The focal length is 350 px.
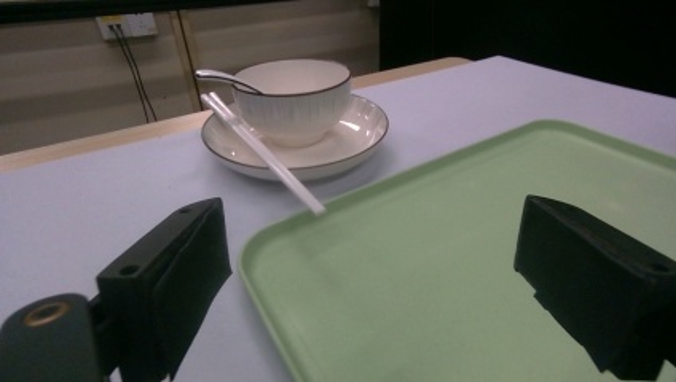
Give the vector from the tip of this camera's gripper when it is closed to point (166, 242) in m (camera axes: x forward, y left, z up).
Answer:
(-0.040, 0.047, -0.004)

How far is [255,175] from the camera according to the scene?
0.930ft

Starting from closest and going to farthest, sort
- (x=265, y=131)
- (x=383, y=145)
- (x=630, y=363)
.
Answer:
(x=630, y=363) < (x=265, y=131) < (x=383, y=145)

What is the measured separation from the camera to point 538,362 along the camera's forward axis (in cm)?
17.1

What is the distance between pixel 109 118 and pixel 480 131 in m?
1.391

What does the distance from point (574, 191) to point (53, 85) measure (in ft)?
4.937

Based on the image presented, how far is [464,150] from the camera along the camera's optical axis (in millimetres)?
327

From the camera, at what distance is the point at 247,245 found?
0.731ft

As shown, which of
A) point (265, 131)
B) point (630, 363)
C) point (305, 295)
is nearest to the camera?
point (630, 363)

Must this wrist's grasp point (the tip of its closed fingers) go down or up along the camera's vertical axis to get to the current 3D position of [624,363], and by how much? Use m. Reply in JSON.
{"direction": "down", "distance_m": 0.026}

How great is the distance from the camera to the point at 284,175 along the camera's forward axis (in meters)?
0.251

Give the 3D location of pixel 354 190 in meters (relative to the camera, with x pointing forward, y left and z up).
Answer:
(0.273, -0.014, 0.000)

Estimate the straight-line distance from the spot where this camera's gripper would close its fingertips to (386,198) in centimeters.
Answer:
16.8

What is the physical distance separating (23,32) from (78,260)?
128.0cm

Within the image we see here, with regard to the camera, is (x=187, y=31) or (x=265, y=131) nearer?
(x=265, y=131)

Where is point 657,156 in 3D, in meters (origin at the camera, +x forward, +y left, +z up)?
(0.320, -0.300, 0.031)

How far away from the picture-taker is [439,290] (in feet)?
0.675

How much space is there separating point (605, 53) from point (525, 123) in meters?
0.630

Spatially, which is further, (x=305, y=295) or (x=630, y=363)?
(x=305, y=295)

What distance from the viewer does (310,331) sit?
0.183m

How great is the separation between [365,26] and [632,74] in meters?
1.214

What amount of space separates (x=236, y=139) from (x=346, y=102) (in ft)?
0.398

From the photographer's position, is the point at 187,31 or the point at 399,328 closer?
the point at 399,328

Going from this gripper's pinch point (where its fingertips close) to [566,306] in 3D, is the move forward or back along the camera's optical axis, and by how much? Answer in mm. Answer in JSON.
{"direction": "back", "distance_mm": 37}

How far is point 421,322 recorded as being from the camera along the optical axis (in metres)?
0.188

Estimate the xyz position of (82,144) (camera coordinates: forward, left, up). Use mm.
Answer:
(424, 315, 57)

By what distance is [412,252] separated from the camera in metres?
0.230
